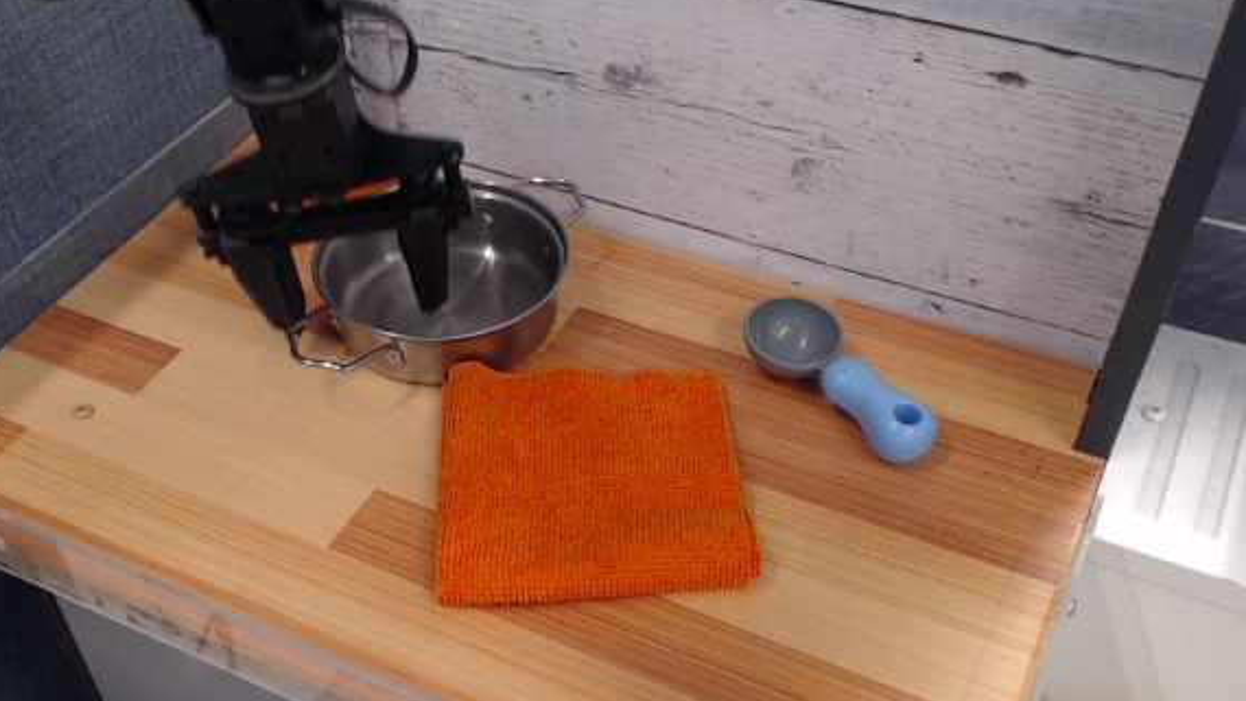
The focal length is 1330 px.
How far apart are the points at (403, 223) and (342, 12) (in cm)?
7.8
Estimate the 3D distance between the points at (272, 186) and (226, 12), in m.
0.07
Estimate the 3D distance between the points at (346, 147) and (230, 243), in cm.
5.9
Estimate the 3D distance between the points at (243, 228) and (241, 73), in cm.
6.8
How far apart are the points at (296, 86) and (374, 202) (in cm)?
6.6
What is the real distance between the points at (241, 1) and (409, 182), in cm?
9.4
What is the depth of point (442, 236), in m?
0.48
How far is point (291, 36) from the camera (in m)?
0.42
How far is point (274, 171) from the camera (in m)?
0.46
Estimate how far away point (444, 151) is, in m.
0.47
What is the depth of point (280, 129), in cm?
44.4
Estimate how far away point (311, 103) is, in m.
0.43
